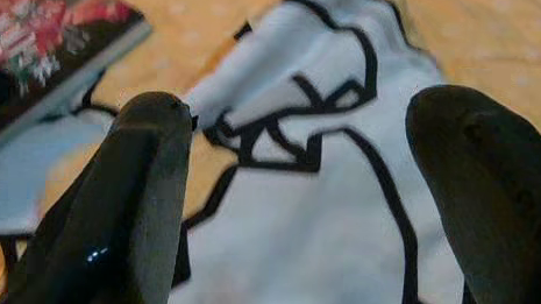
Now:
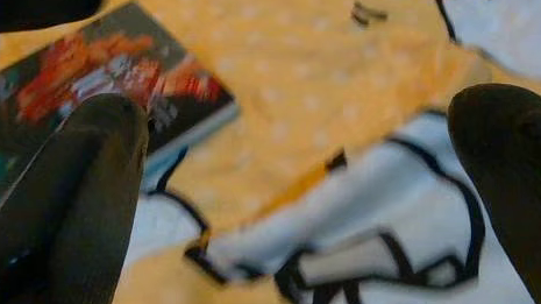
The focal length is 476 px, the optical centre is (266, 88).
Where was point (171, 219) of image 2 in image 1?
[99, 124]
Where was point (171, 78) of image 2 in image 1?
[78, 10]
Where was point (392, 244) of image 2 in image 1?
[302, 83]
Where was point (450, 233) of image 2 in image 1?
[350, 67]
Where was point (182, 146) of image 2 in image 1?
[100, 66]
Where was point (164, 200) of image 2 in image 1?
[91, 112]
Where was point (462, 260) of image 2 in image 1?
[362, 85]
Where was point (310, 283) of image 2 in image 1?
[236, 129]
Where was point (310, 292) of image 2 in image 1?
[237, 137]
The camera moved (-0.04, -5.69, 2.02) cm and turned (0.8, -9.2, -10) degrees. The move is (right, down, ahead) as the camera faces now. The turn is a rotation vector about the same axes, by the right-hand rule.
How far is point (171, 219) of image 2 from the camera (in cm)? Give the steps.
In image 1: (99, 124)
Lens distortion: small
With the camera's turn undone = (99, 124) rotated by (-0.8, 9.2, 10) degrees = (176, 107)
Disparity in y = 107 − 219 = -112 px
Pixels from centre = 107 − 88 = 19 px
Depth = (focal length × move down − pixels from centre × move ahead) ÷ disparity = (476 × (-5.69) − 19 × 2.02) ÷ (-112) = (-2708.44 − 38.38) ÷ (-112) = -2746.82 ÷ (-112) = 24.5 cm
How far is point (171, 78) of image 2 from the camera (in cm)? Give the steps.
In image 1: (78, 10)
Lens distortion: small
With the camera's turn undone = (78, 10) rotated by (-0.8, 9.2, 10) degrees = (176, -3)
Disparity in y = -3 − 78 = -81 px
Pixels from centre = -3 − 88 = -91 px
Depth = (focal length × move down − pixels from centre × move ahead) ÷ disparity = (476 × (-5.69) − (-91) × 2.02) ÷ (-81) = (-2708.44 − (-183.82)) ÷ (-81) = -2524.62 ÷ (-81) = 31.2 cm
